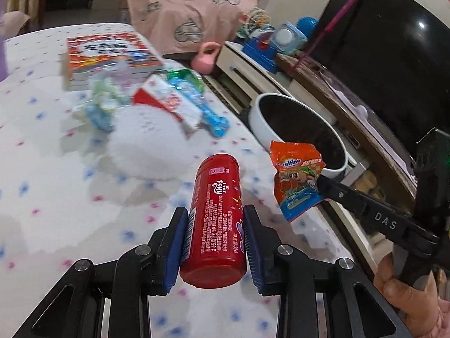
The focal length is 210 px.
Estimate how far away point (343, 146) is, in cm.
34.8
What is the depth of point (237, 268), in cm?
7.8
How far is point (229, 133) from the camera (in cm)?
29.5
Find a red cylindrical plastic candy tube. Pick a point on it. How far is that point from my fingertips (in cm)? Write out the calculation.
Where the fingertips would meet: pixel (211, 212), depth ~ 13.1 cm
Red cylindrical plastic candy tube: pixel (215, 224), depth ~ 9.1 cm
Forward = object depth - fingertip depth = 9.1 - 13.1 = -4.0 cm
Right of the fingertips ~ 0.2 cm
Down from the fingertips ~ -0.5 cm
Distance = sqrt(forward**2 + right**2 + down**2) = sqrt((-4.0)**2 + 0.2**2 + (-0.5)**2) = 4.0 cm
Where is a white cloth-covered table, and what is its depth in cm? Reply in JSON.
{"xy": [37, 200], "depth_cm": 14.1}
